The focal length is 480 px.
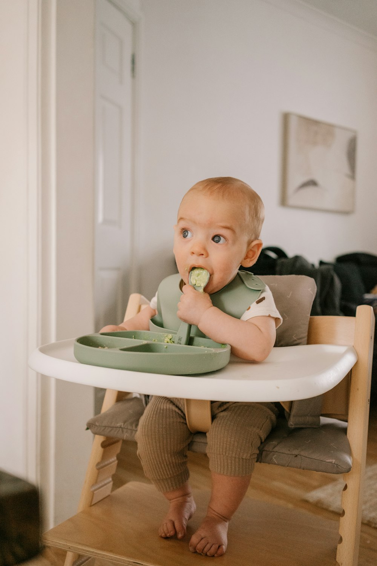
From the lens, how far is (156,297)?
100 cm

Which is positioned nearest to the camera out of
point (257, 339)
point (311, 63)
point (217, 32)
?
point (257, 339)

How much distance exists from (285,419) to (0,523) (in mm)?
758

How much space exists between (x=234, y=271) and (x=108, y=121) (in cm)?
176

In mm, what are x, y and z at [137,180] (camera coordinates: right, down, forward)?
(-274, -545, 2576)

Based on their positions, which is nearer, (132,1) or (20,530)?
(20,530)

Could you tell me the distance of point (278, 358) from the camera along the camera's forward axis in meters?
0.83

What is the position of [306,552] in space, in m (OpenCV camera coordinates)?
(0.22, 0.49, 0.89)

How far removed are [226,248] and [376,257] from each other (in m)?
3.04

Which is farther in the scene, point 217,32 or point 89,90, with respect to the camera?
point 217,32

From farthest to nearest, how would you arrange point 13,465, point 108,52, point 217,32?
point 217,32, point 108,52, point 13,465

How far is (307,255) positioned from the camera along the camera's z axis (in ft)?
11.9

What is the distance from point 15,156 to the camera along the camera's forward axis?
1324mm

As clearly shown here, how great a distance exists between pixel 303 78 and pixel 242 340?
325cm

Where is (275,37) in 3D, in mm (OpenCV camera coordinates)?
(589, -1662, 3279)

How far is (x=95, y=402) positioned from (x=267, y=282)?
160 centimetres

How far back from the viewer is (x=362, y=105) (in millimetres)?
4031

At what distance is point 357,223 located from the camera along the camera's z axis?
4.05m

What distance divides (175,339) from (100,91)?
6.13 ft

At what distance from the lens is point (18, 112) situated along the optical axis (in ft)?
4.26

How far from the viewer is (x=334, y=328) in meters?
1.01

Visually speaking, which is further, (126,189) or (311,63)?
(311,63)

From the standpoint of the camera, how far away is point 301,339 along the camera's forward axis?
3.38 feet
